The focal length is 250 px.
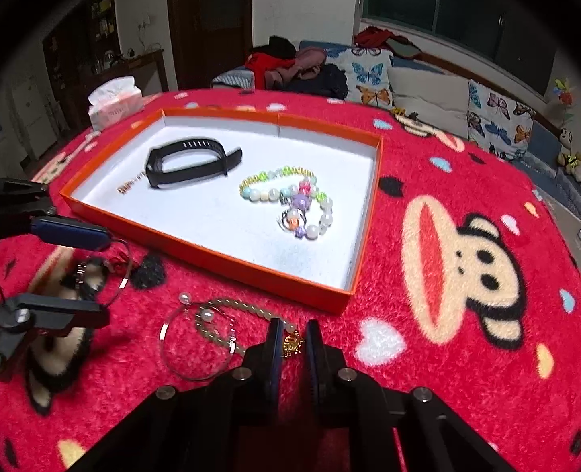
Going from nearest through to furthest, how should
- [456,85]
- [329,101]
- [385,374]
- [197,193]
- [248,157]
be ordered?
1. [385,374]
2. [197,193]
3. [248,157]
4. [329,101]
5. [456,85]

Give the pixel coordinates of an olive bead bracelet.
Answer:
(247, 312)

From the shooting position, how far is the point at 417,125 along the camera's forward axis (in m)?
0.35

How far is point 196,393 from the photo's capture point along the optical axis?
0.217 feet

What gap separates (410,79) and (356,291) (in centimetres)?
171.5

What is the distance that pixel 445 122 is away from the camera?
4.119 feet

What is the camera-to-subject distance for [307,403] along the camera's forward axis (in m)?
0.11

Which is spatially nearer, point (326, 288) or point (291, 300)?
point (326, 288)

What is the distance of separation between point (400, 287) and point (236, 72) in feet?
4.72

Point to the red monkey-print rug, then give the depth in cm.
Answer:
[451,264], 17.0 cm

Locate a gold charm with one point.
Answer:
(292, 342)

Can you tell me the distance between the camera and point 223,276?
16.1 centimetres

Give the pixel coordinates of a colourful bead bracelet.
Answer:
(291,201)

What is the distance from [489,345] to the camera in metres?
0.12

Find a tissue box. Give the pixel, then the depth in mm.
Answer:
(112, 101), 348 mm

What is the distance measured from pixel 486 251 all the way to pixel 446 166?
5.48 inches

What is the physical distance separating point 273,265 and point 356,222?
3.03 inches

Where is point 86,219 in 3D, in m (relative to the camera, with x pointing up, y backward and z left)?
(0.024, -0.189, 0.208)

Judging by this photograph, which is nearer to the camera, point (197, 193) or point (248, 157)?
point (197, 193)

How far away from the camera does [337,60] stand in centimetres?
132.2

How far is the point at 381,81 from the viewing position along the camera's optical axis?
4.358ft

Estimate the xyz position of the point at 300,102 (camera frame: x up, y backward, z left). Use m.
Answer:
(0.229, -0.377, -0.016)

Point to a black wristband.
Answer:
[191,163]
